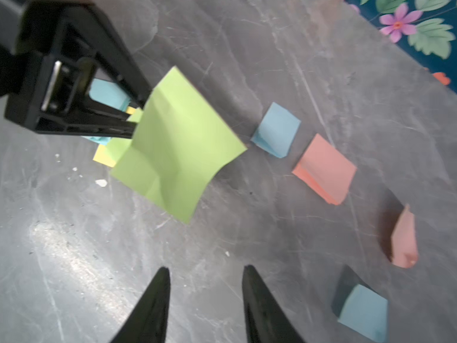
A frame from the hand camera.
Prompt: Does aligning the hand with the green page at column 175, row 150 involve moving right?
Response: No.

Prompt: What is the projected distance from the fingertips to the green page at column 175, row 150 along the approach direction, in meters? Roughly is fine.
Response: Around 0.06 m.

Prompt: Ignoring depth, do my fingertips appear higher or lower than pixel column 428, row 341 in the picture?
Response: Higher.

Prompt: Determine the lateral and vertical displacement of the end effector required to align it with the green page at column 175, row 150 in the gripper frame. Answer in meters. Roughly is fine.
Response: Left by 0.02 m and up by 0.04 m.

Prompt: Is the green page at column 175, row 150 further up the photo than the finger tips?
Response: Yes.

